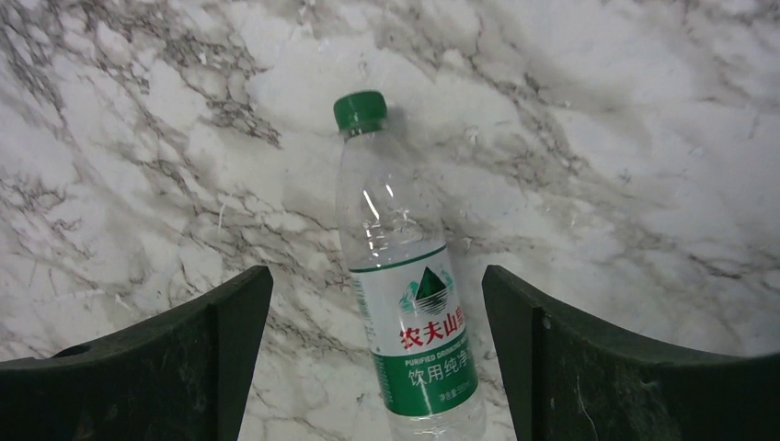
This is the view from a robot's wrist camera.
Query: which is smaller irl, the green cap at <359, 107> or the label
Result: green cap
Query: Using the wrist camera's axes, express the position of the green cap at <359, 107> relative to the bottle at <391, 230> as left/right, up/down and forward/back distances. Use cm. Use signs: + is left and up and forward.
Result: [+1.9, +7.2, -5.1]
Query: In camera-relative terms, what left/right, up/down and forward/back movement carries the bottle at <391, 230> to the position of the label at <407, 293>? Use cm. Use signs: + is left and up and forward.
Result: [-0.9, -3.4, -6.1]
